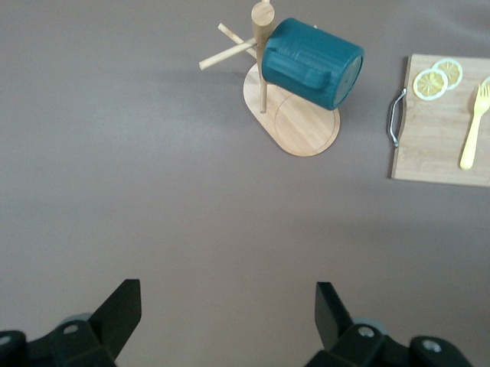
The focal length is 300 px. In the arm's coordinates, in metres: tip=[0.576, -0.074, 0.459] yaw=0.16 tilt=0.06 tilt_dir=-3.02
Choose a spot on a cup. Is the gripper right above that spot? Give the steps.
Cup: at (310, 63)
Where the gripper would land: (256, 197)
Error right in the image ≈ 0.071 m
Error up in the image ≈ 0.180 m
Image right, in the arm's axes = (cos(yaw), sin(yaw)) = (cos(0.16), sin(0.16)) = (0.987, 0.159)
Image up, in the arm's axes = (-sin(yaw), cos(yaw)) = (-0.159, 0.987)
Move = error right · image right + error up · image up = 0.071 · (0.987, 0.159) + 0.180 · (-0.159, 0.987) = (0.041, 0.189) m
Target = tip + move = (0.576, -0.074) + (0.041, 0.189) = (0.617, 0.115) m
Length of the move = √(0.041² + 0.189²) = 0.193 m
Lined up (within 0.02 m)? 0.193 ≥ 0.02, so no
